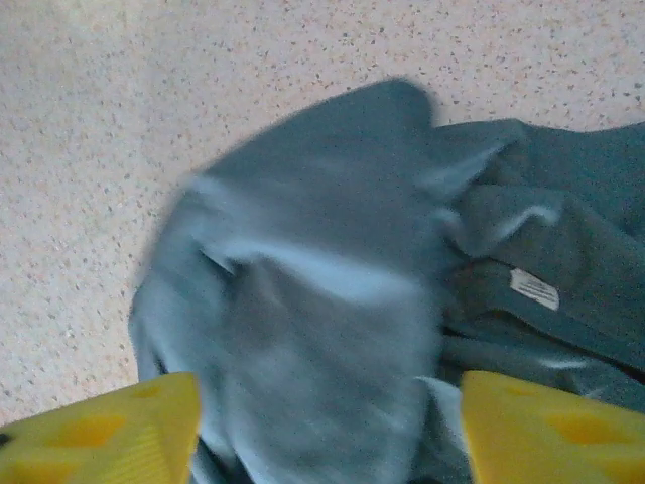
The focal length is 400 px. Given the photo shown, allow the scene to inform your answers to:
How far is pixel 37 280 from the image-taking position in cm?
28.2

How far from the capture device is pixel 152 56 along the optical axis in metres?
0.315

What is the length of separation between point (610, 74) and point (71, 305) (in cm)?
39.1

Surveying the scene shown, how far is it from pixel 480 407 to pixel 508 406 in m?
0.013

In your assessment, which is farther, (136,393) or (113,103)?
(113,103)

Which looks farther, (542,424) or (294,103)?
(294,103)

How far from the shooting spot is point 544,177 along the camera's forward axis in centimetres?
22.4

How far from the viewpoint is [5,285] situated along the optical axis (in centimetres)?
28.5

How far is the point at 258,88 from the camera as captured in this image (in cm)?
29.1

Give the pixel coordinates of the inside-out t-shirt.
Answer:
(333, 303)

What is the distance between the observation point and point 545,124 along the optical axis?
9.78 inches

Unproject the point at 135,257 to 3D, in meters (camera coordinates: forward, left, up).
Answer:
(0.274, 0.131, -0.008)

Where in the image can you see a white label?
(533, 289)

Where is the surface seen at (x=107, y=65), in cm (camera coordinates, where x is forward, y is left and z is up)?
(32.1, 17.8, 14.9)

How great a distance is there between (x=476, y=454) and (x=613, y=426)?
3.0cm

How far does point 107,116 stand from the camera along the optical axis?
308 millimetres

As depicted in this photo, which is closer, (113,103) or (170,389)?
(170,389)

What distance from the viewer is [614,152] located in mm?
234

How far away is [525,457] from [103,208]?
303mm
